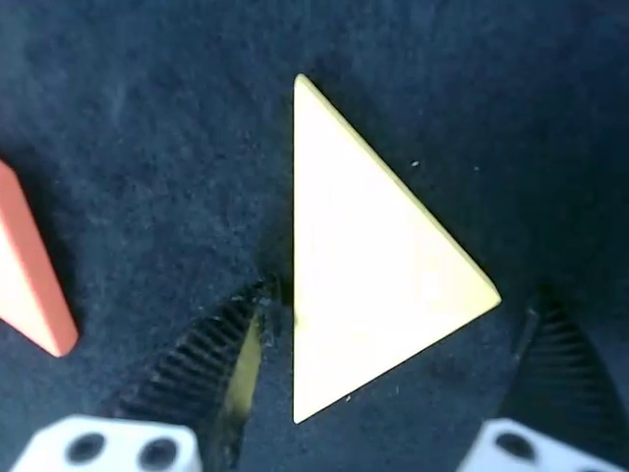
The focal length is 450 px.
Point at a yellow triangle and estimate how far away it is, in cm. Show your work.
Pixel: (387, 284)
Opposite edges: (295, 248), (461, 248)
Apparent size = 461 - 295 = 166 px
True size ≈ 4.0 cm
Depth = focal length * true size / apparent size = 450 * 4.0 / 166 = 10.8 cm
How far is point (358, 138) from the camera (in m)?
0.095
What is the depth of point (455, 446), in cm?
14.4
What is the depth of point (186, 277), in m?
0.115
